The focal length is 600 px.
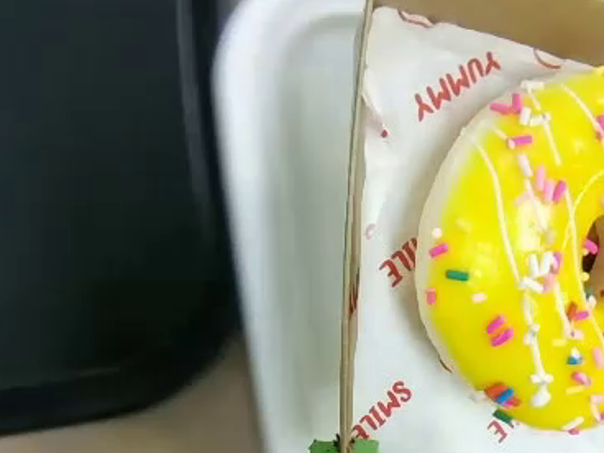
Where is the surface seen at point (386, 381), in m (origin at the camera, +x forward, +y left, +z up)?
(0.161, -0.023, -0.043)

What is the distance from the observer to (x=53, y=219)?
193 mm

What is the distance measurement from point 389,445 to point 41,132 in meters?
0.15

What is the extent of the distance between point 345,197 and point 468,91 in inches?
2.38

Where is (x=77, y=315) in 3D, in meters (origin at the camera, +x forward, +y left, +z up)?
(0.195, 0.077, -0.029)

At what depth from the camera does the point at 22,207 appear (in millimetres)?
192

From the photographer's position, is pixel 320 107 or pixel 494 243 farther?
pixel 320 107

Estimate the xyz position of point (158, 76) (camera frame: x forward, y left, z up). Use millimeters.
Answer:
(193, 48, 50)

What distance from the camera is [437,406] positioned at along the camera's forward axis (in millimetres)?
162

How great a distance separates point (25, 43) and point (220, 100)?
7.6 centimetres

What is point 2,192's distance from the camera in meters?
0.19

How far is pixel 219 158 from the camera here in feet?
0.65

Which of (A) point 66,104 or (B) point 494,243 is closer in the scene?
(B) point 494,243

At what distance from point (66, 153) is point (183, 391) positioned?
0.296 ft

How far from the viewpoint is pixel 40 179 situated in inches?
7.56

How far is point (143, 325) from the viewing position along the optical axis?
7.75 inches

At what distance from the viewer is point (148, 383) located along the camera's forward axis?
0.20 meters

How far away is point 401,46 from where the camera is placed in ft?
0.50

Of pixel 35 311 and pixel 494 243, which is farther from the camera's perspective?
pixel 35 311

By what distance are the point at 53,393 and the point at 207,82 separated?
11.8 centimetres

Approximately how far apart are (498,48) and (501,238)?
0.06 metres
